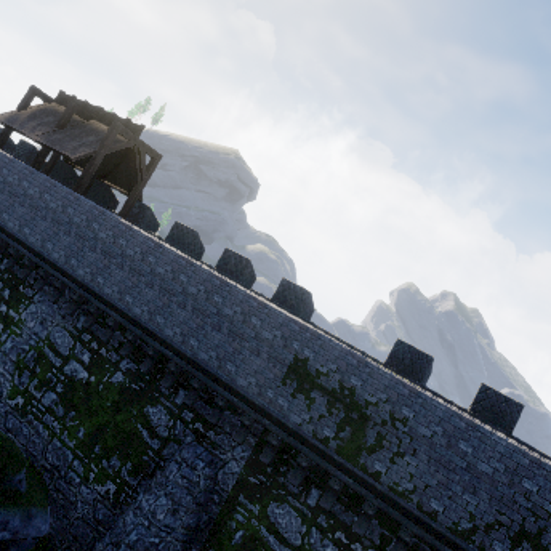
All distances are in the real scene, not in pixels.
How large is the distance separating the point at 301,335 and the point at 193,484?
5089 millimetres

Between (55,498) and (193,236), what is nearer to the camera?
(55,498)

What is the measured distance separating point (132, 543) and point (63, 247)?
33.6 feet

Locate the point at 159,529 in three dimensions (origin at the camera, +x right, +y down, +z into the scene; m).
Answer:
(-3.06, 6.72, 14.27)

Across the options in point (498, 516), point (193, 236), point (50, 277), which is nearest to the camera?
point (498, 516)

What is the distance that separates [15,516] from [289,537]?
7.00m

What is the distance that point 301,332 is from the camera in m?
14.5

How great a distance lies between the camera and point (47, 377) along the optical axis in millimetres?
18392

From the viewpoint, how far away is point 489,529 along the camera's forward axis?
1160cm

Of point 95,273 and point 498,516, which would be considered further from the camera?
point 95,273

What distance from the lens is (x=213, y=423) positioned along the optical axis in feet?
49.9

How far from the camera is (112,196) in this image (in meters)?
25.4

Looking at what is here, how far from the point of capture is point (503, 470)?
11.7 m

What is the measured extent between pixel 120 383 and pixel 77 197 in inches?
284

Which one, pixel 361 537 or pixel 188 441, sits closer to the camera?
pixel 361 537

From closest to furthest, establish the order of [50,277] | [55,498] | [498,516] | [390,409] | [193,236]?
[498,516] < [390,409] < [55,498] < [50,277] < [193,236]

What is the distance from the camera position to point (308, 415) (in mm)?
13846

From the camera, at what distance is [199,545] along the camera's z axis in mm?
14728

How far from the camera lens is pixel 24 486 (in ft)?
48.5

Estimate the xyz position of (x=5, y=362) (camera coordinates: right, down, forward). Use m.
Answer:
(-9.81, 3.12, 19.33)

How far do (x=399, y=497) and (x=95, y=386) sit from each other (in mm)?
10336

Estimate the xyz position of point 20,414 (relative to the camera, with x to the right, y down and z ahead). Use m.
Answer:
(-8.81, 4.74, 18.44)

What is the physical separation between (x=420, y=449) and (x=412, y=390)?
1382mm
